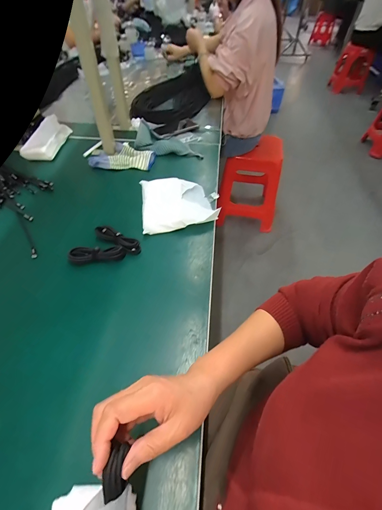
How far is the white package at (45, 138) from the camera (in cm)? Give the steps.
Edges: (56, 116), (23, 158)
True size ≈ 16.1 cm
Apparent size = √((56 - 23)² + (158 - 116)²) = 53 px
Focal length ≈ 250 px
Distance from the camera = focal length · true size / apparent size = 250 · 16.1 / 53 = 75.9 cm
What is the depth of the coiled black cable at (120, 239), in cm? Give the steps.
Edges: (95, 228), (141, 250)
True size ≈ 10.7 cm
Apparent size = √((141 - 95)² + (250 - 228)²) = 51 px
Distance from the camera = focal length · true size / apparent size = 250 · 10.7 / 51 = 52.5 cm
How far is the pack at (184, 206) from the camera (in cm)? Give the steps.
Edges: (142, 208), (220, 208)
True size ≈ 18.7 cm
Apparent size = 220 - 142 = 78 px
Distance from the camera = focal length · true size / apparent size = 250 · 18.7 / 78 = 59.9 cm
